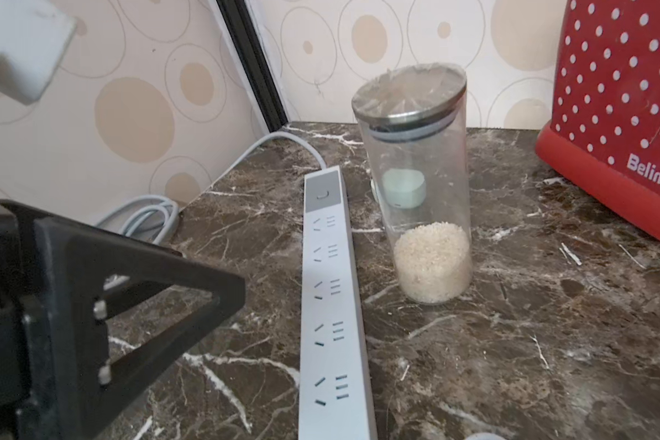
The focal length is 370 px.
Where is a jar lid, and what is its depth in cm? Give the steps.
Location: (414, 94)
Opposite edges: (353, 111), (466, 83)
Size in pixels = sqrt((466 - 353)**2 + (111 - 83)**2) = 116 px
Real size ~ 6.5 cm
Distance from the camera = focal length * real size / size in pixels = 370 * 6.5 / 116 = 20.7 cm
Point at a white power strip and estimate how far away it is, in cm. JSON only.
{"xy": [337, 423], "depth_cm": 21.9}
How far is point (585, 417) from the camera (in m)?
0.220
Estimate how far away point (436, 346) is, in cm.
27.7
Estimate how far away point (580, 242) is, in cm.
31.2
